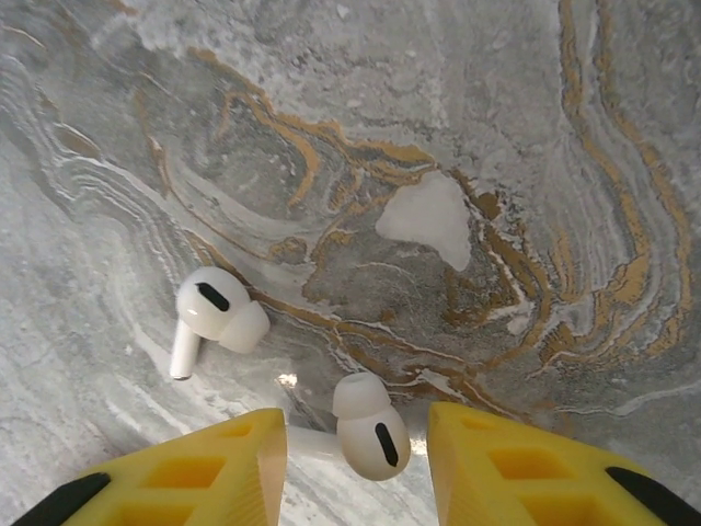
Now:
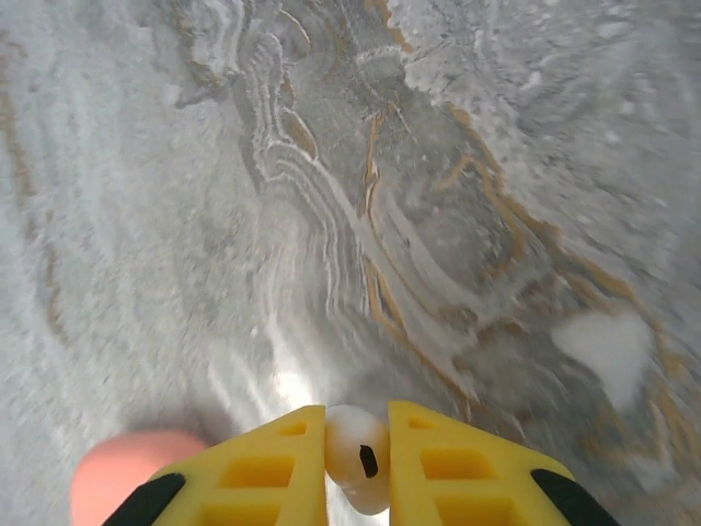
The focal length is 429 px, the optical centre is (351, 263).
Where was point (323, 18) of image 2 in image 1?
[44, 17]
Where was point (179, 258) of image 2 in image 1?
[34, 312]
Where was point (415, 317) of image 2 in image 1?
[253, 268]
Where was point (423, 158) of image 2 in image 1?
[192, 113]
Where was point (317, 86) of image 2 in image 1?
[71, 88]
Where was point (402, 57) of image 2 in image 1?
[130, 23]
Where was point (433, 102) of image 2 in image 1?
[176, 54]
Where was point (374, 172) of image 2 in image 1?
[157, 148]
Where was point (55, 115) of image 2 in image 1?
out of view
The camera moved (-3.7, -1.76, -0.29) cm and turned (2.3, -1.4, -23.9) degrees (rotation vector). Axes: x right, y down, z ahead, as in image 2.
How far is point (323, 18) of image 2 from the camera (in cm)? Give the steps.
Same point in image 1: (44, 17)
Lens distortion: small
Corrected for the turn = (44, 17) rotated by (-2.3, 1.4, 23.9) degrees = (184, -54)
Parallax in x = 184 - 323 = -139 px
Pixels from centre = 184 - 351 = -167 px
Depth = (focal length * move right - pixels from centre * move ahead) / parallax = (429 * (-3.7) - (-167) * (-0.29)) / (-139) = (-1587.3 - 48.43) / (-139) = -1635.73 / (-139) = 11.8 cm
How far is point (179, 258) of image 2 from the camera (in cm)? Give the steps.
Same point in image 1: (34, 312)
Lens distortion: small
Corrected for the turn = (34, 312) rotated by (-2.3, 1.4, 23.9) degrees = (54, 200)
Parallax in x = 54 - 179 = -125 px
Pixels from centre = 54 - 351 = -297 px
Depth = (focal length * move right - pixels from centre * move ahead) / parallax = (429 * (-3.7) - (-297) * (-0.29)) / (-125) = (-1587.3 - 86.13) / (-125) = -1673.43 / (-125) = 13.4 cm
